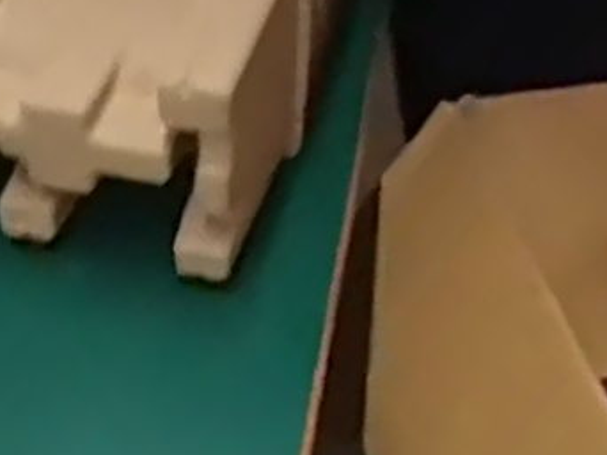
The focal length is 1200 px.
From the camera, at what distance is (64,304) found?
23.34 inches

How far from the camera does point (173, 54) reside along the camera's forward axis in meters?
0.51

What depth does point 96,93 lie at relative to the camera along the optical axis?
52.4cm

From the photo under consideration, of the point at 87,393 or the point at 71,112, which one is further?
the point at 87,393

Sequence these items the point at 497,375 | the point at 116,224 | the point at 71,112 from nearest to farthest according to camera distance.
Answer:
1. the point at 71,112
2. the point at 116,224
3. the point at 497,375

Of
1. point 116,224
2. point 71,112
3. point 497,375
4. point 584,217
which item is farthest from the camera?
point 584,217

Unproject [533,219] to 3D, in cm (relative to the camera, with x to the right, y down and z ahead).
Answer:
(18.7, -0.7, 99.7)

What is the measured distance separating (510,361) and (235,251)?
0.17m

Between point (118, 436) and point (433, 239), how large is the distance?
199mm

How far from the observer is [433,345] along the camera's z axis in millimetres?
673

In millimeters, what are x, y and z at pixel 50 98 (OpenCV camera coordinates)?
(-113, -57, 526)

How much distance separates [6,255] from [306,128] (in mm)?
166

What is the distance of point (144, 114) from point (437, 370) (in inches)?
9.66

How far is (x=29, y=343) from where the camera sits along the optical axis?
598 mm

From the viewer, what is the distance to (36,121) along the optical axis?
0.52 m

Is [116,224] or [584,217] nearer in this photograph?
[116,224]

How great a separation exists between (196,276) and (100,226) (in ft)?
0.18

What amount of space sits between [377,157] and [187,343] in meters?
0.59

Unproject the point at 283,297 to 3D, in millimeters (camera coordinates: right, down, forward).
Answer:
(-10, 33, 570)

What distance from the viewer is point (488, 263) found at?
2.087 feet

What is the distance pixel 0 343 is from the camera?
0.60 meters

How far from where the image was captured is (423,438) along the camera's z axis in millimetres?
699

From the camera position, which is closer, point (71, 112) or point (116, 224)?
point (71, 112)
